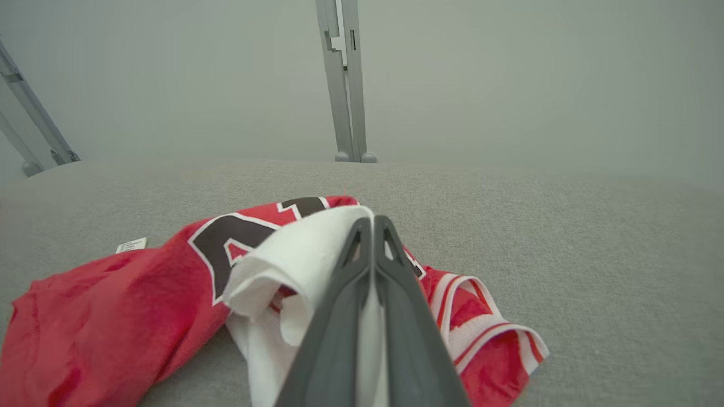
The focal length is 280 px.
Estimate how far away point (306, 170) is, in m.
0.365
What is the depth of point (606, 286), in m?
0.194
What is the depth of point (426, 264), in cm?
21.9
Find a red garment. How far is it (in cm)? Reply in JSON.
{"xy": [116, 318], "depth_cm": 14.1}
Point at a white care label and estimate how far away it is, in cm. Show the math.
Location: (134, 245)
Edge pixels: (117, 250), (145, 242)
Span in the image = √((145 - 117)² + (250 - 242)²) = 29 px
Physical span ≈ 2.7 cm
Distance from the camera = focal length × physical span / span in the image = 280 × 2.7 / 29 = 26.1 cm
